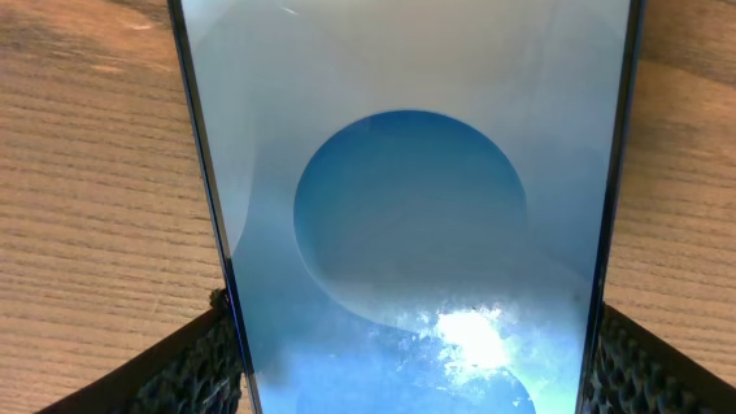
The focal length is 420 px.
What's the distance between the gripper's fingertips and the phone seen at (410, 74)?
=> 5.7 centimeters
